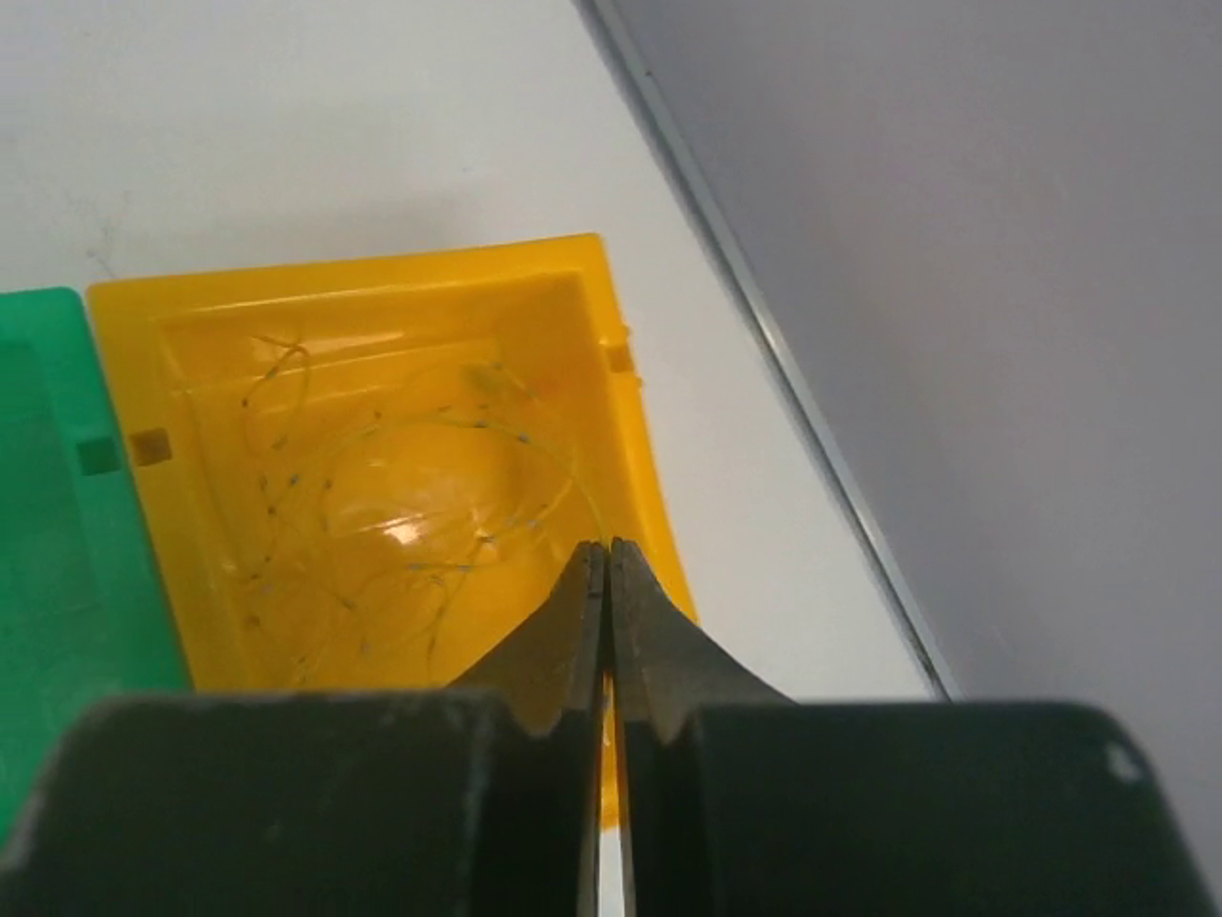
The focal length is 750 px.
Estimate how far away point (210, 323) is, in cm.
16.0
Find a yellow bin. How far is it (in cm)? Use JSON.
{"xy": [379, 447], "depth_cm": 23.9}
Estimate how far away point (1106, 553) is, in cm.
30.1
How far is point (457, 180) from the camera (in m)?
0.26
